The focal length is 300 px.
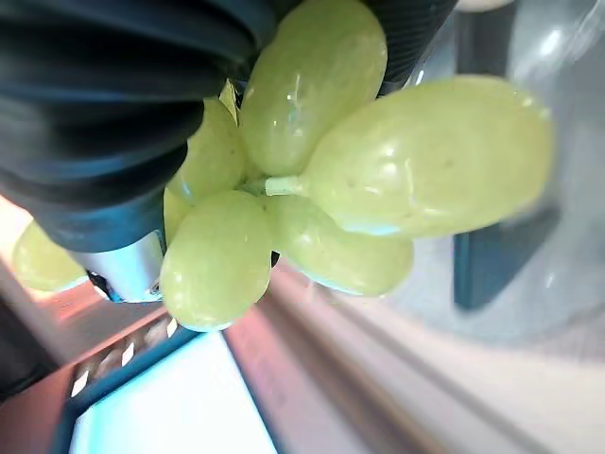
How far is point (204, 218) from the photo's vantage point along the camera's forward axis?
0.249 ft

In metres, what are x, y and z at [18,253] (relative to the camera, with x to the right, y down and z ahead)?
(-0.105, 0.004, 0.117)

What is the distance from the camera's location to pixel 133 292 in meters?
0.07

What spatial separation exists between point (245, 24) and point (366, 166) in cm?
3.1

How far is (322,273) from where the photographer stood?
94 mm

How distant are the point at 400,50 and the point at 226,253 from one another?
0.07 meters

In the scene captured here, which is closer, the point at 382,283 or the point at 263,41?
the point at 263,41

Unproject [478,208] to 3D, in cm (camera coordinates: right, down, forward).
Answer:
(3.1, -0.6, 4.8)

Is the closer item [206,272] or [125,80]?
[125,80]

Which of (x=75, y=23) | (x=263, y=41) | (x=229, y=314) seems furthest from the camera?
(x=229, y=314)

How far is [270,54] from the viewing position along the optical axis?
2.89 inches

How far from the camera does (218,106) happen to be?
0.253ft

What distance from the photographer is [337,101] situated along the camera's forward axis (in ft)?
0.23

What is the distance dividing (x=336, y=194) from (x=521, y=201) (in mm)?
33

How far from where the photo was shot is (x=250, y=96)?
7.5cm

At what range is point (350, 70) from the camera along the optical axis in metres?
0.07
